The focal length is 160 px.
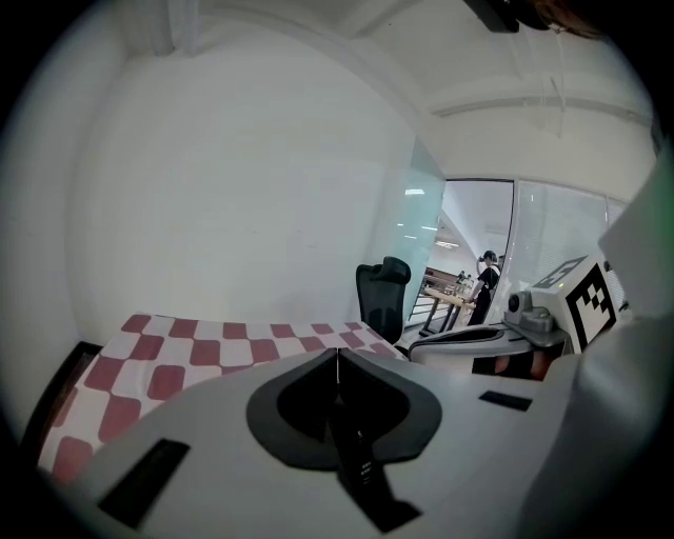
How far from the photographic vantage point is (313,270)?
3.752 ft

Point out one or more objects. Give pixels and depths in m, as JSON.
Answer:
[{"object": "black office chair", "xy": [382, 296], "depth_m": 1.062}]

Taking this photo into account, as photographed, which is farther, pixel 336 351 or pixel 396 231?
pixel 396 231

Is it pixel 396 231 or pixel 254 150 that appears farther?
pixel 396 231

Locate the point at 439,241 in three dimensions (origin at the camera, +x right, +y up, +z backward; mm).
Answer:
(2991, 837, -4095)

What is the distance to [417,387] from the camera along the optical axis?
5.1 cm

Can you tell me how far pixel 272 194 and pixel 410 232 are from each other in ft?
4.608

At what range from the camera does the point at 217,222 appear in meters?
0.730

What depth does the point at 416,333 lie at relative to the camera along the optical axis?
8.604 feet

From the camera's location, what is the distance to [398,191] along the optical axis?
4.488 ft

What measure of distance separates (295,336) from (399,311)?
950mm

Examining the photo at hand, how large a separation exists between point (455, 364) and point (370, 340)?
462mm

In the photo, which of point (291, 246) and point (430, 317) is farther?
point (430, 317)

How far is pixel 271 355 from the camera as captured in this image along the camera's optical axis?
0.343 meters

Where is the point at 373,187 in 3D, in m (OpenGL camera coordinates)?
(0.310, 0.689, -1.221)

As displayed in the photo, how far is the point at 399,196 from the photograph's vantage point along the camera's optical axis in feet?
4.570

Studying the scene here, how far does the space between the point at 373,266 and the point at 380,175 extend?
825 millimetres

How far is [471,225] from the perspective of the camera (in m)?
2.728
